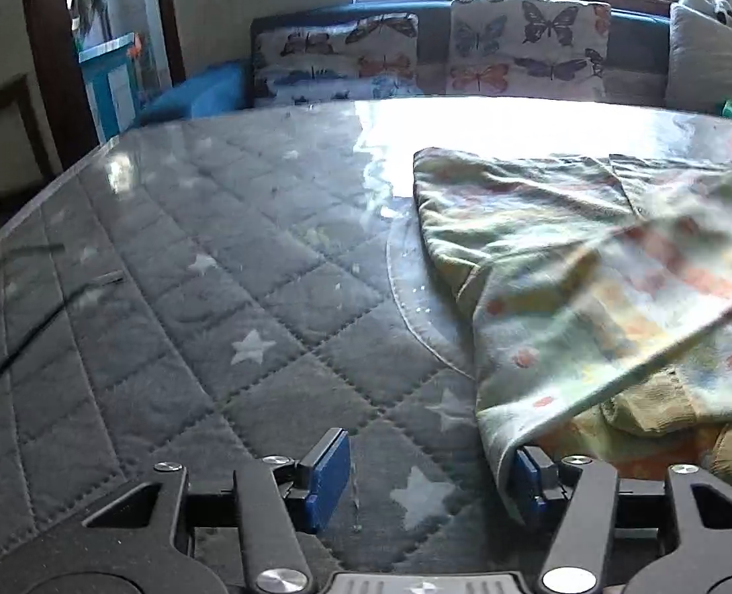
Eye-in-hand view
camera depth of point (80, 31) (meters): 2.91
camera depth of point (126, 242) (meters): 0.37
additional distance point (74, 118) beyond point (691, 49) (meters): 0.75
